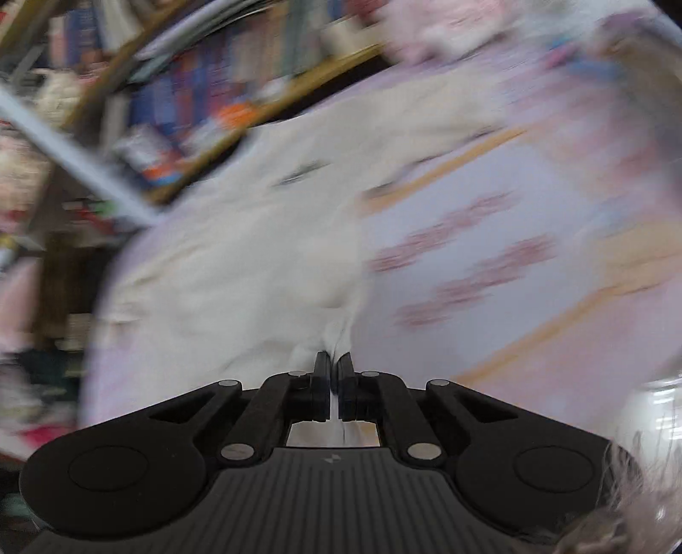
The distance between the lens and the spot at (428,335) is 24.4 cm.
From the viewpoint of this photo, the spot at (593,260) is 19.6 cm away.
Of the spot at (428,39) and the spot at (82,275), the camera is farther from the spot at (82,275).
Measured from the camera, the spot at (224,141) is 56.3 cm away.
The distance from the camera to the spot at (348,188) is 37.0 cm.
